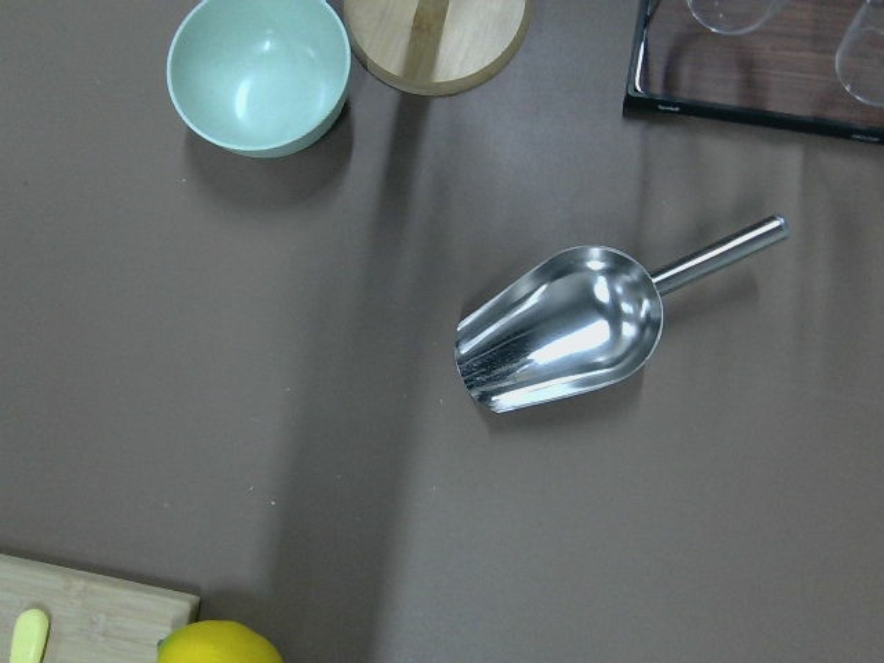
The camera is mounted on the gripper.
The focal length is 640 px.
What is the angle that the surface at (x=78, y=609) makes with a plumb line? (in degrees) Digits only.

89

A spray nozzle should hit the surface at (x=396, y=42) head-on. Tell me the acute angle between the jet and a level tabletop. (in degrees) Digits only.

88

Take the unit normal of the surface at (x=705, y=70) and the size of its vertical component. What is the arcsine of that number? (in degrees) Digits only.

90

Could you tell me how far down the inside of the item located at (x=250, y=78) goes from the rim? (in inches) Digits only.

1.8

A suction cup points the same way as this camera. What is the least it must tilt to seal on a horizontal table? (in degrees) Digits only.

9

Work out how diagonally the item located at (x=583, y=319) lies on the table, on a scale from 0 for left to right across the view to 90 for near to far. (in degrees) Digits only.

18

